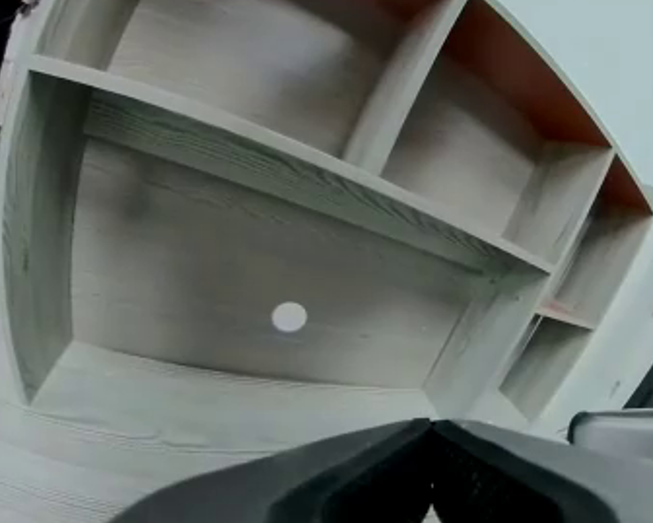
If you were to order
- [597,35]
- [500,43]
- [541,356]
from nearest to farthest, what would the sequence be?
[500,43] → [597,35] → [541,356]

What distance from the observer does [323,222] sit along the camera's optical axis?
1.317 ft

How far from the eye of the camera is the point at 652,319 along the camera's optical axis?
830 mm

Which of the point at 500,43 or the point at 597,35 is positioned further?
the point at 597,35

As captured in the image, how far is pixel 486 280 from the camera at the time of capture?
1.507 feet

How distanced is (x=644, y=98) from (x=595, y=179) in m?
0.445

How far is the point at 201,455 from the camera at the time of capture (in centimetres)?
30.9

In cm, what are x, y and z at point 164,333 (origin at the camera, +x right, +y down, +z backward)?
(-23.6, 9.7, -41.9)

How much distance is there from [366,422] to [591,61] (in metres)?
0.771

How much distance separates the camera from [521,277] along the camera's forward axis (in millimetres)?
386

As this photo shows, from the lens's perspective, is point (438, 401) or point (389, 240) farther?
point (438, 401)

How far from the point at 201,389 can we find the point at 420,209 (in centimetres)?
38.0

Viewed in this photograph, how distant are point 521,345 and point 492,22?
648 millimetres

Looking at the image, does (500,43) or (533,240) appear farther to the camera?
(533,240)

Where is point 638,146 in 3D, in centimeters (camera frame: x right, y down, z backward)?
(71.5, -30.8, -42.1)

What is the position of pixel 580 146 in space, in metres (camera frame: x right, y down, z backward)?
(0.375, -0.193, -0.326)

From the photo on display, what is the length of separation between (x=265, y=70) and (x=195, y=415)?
0.422 m

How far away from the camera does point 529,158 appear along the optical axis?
15.93 inches

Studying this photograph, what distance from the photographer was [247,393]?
42.8 cm

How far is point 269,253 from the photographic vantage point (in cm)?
40.7

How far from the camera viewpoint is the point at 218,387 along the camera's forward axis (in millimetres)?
422

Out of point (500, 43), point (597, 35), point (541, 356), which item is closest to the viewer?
point (500, 43)

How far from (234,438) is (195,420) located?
0.054m
